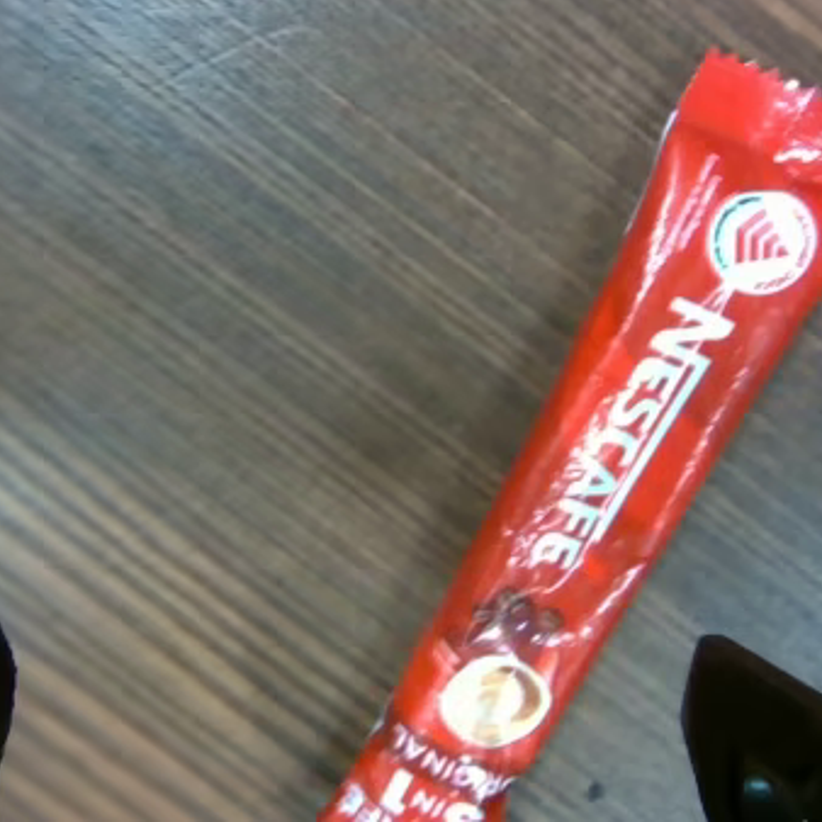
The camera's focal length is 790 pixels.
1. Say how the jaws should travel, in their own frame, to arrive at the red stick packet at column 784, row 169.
right: 2.5 in; up: 2.0 in; forward: 1.8 in
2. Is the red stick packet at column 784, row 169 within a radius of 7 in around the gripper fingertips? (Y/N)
Y
